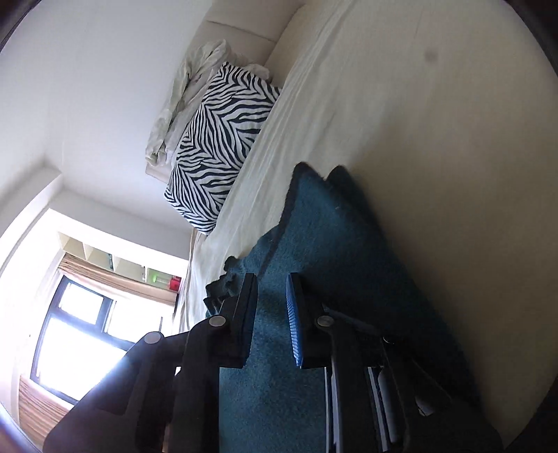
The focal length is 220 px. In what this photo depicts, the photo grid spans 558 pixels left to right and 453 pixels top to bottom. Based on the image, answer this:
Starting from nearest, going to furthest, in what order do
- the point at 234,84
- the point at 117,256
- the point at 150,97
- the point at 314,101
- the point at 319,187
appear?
the point at 319,187 → the point at 314,101 → the point at 234,84 → the point at 150,97 → the point at 117,256

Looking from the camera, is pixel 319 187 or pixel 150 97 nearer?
pixel 319 187

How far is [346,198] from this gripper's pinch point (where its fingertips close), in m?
0.070

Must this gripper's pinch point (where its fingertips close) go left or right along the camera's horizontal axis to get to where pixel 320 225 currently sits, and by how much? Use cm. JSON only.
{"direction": "right", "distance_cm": 2.9}

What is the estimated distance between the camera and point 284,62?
563 mm

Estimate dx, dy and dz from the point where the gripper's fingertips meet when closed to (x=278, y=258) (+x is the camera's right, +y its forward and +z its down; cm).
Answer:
(0.4, 3.8, -1.0)

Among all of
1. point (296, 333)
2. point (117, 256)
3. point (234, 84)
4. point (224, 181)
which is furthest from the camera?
point (117, 256)

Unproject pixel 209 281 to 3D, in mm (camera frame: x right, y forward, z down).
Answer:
(-146, 479, 134)

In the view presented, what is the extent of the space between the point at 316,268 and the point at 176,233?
2.442 metres

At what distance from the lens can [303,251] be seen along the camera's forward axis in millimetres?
141

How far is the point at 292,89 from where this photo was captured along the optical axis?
335mm

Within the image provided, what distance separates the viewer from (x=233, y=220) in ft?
1.484

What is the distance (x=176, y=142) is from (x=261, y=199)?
0.686 m

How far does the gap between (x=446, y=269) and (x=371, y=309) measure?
39mm

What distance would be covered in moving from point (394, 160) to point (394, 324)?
0.089 metres

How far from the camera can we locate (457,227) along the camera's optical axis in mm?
66

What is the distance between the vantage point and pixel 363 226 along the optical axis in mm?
105

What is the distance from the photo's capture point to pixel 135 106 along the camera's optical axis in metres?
1.420

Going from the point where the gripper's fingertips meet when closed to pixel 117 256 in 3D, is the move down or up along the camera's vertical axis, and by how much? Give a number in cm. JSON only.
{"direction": "down", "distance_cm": 33.7}

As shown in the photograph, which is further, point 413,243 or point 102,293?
point 102,293

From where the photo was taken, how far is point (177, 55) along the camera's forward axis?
121.2cm

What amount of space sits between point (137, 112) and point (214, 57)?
1.393 m

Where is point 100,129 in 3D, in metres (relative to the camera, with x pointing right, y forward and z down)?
(-1.696, 1.471, -0.934)

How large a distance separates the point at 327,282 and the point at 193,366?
83 mm

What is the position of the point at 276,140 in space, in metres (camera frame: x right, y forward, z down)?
(0.007, 0.336, -0.137)

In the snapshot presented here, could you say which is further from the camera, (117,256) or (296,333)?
(117,256)

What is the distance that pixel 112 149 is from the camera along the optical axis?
1.623 meters
